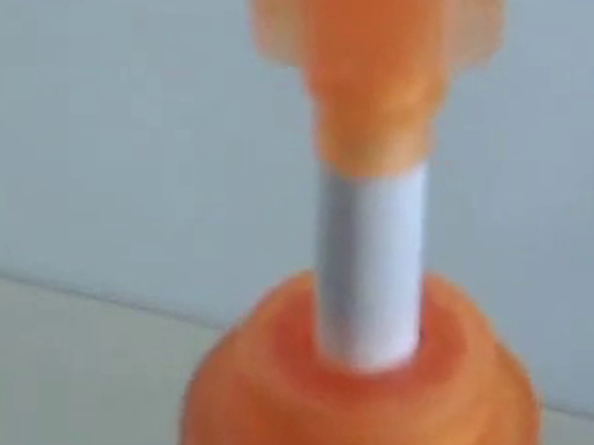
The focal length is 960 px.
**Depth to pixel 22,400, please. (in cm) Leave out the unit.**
46.5

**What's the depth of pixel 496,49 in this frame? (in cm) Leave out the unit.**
37.0

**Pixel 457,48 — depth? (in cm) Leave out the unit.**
37.8

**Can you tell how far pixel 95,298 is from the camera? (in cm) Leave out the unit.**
52.5

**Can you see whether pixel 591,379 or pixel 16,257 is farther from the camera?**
pixel 16,257

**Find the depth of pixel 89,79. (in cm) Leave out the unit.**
45.7

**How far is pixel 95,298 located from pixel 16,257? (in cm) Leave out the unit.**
5.1

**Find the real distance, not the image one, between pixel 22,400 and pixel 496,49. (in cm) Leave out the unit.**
26.8

